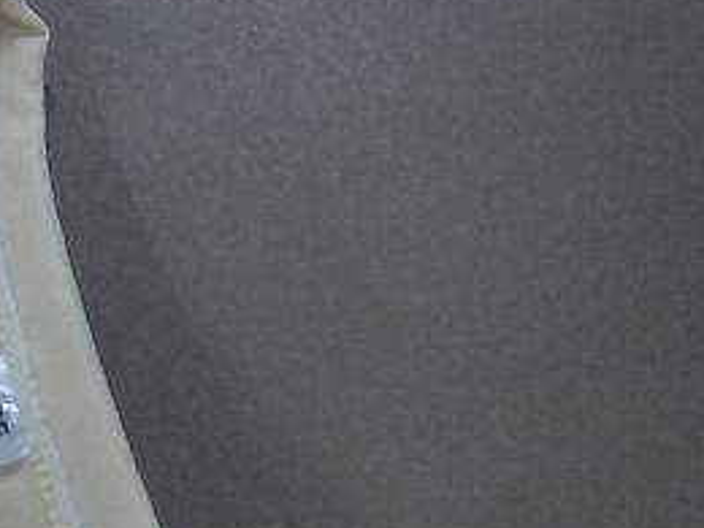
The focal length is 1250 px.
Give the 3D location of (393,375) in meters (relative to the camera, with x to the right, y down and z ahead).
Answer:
(0.007, 0.019, 0.221)

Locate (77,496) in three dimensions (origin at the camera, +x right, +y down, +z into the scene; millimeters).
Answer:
(-42, 35, 185)

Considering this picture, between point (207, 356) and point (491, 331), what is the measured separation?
51 mm

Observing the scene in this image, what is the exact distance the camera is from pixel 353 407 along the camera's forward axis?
0.218m

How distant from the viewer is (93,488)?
0.186 meters

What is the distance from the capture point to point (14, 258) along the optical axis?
203mm

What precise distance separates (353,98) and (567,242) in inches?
1.91

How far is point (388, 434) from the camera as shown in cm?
21.6

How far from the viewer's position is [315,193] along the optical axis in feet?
0.769

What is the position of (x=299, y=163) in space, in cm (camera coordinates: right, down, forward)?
(-1.0, -1.9, 23.7)

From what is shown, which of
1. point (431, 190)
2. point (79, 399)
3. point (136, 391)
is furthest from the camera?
point (431, 190)

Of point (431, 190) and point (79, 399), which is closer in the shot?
point (79, 399)

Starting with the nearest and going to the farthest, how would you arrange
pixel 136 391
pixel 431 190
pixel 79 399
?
pixel 79 399 → pixel 136 391 → pixel 431 190

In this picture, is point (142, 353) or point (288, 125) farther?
point (288, 125)

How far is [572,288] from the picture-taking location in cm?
23.2

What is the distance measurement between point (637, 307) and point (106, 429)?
0.099 metres

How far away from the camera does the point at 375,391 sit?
0.719 feet

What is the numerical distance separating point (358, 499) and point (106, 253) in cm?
6.3

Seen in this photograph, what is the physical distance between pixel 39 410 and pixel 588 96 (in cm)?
12.3

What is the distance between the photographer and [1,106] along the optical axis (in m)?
0.218

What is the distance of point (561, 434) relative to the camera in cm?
22.0

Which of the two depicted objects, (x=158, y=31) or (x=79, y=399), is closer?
(x=79, y=399)

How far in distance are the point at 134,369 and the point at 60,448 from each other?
2.9 centimetres
